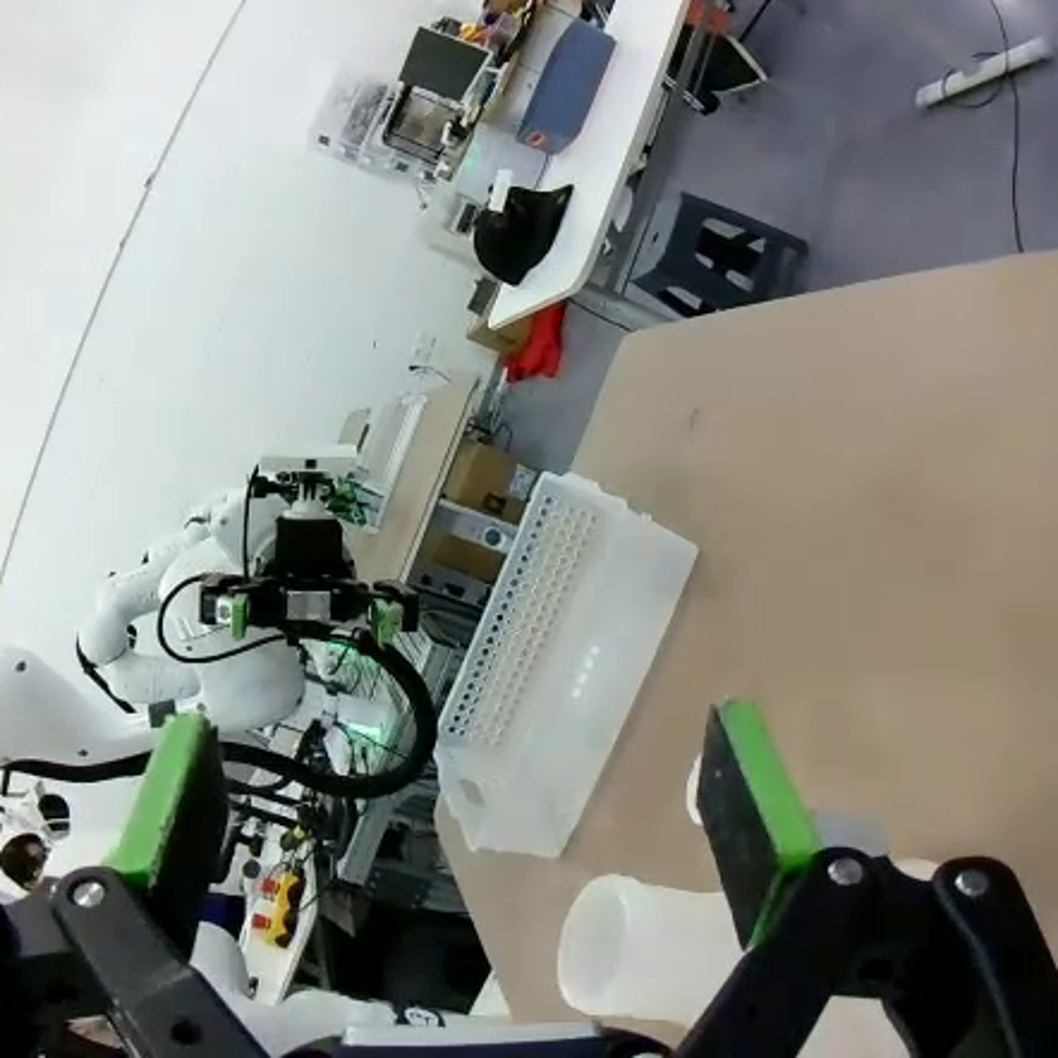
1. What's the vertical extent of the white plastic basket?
0.076 meters
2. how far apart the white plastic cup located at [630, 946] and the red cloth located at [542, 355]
4.303 meters
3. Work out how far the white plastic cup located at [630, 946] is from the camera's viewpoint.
0.236 meters
